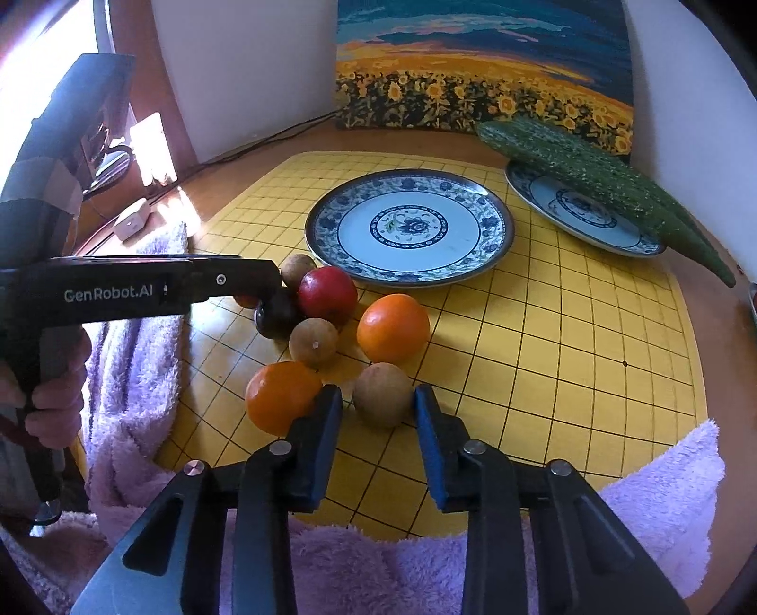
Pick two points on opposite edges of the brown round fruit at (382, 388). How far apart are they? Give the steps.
Real size ≈ 2.6 cm
Edge pixels: (377, 427), (387, 362)
Size in the image = sqrt((387 - 377)^2 + (427 - 362)^2) = 66 px
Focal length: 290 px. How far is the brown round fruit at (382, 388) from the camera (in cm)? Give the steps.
Depth = focal length * real size / size in the image = 290 * 2.6 / 66 = 11.4 cm
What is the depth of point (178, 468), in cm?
11.1
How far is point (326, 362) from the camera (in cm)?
14.6
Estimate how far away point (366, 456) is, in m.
0.115
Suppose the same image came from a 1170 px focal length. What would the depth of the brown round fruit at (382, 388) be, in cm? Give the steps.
Depth = focal length * real size / size in the image = 1170 * 2.6 / 66 = 46.1 cm
